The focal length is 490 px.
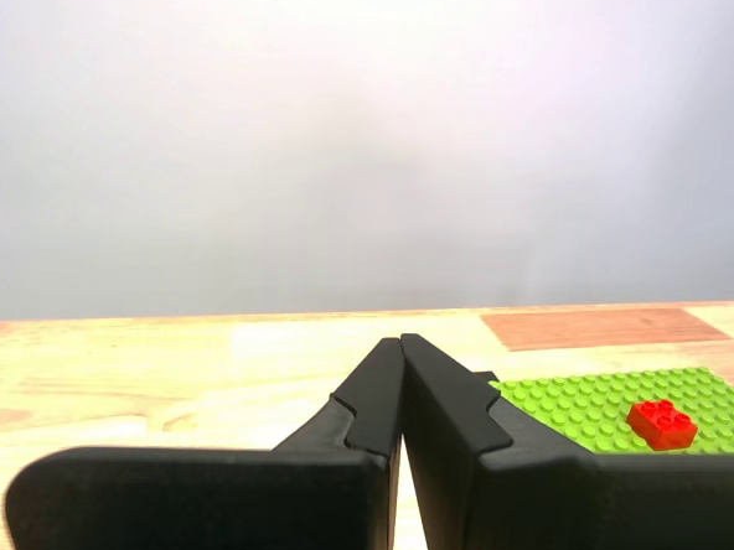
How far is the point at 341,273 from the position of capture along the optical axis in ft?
3.524

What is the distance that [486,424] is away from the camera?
66 millimetres

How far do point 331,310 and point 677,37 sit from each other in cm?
94.0

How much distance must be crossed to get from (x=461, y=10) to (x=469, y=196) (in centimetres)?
36.7

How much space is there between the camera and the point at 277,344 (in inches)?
17.79

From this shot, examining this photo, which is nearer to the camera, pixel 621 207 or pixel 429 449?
pixel 429 449

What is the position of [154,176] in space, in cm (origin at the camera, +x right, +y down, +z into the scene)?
(-39.8, -18.5, 89.6)

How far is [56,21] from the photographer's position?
76.6cm

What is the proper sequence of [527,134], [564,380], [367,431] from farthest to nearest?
[527,134] > [564,380] > [367,431]

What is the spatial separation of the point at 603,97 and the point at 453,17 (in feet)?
1.256

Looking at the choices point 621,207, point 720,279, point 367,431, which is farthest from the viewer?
point 720,279

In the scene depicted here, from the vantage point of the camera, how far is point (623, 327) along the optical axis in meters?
0.555

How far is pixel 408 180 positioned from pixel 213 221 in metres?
0.406

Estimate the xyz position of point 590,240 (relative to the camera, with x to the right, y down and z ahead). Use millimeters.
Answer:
(541, -83, 1190)

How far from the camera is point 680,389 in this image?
1.464 ft

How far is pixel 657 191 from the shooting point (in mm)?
1173

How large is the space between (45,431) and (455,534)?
13.89 inches

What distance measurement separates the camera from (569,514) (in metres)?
0.039

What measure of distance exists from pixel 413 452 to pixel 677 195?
1346 millimetres

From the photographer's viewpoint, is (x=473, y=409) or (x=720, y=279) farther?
(x=720, y=279)

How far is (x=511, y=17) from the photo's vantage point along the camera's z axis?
93.7cm

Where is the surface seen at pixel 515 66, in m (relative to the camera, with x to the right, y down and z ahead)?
(0.297, -0.420, 0.976)

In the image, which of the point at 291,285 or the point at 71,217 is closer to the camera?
the point at 71,217
